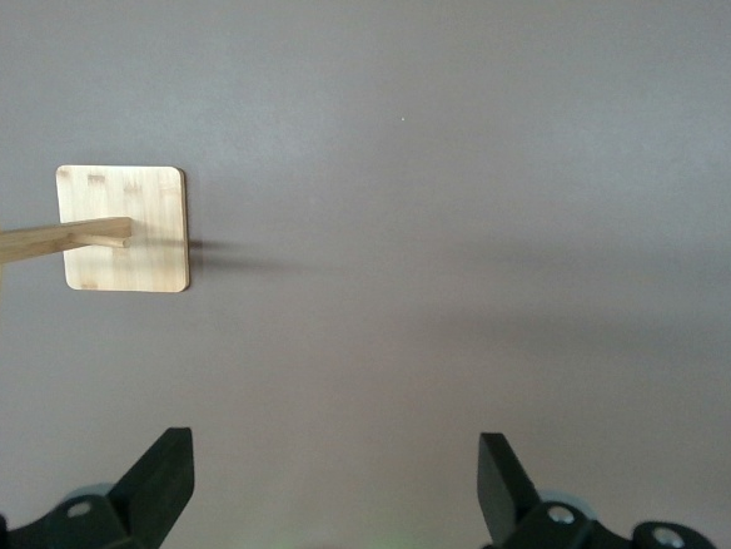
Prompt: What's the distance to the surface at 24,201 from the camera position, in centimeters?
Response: 62.0 centimeters.

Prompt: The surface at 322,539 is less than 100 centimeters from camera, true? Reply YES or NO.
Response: YES.

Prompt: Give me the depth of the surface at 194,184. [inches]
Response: 24.0 inches.

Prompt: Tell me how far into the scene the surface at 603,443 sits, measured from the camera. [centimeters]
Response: 66.1 centimeters.

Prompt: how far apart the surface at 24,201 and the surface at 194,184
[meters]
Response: 0.225 meters.

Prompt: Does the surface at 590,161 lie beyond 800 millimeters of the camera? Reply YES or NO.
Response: NO.

